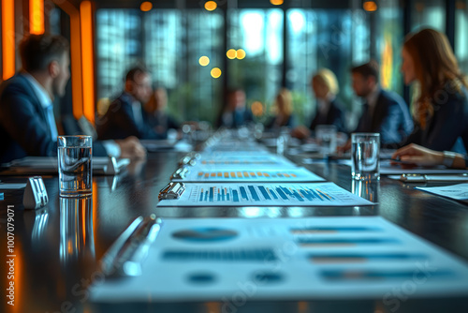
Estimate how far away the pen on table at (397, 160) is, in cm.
173.8
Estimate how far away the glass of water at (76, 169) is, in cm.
103.5
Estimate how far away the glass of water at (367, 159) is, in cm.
132.3
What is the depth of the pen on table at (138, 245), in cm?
55.7
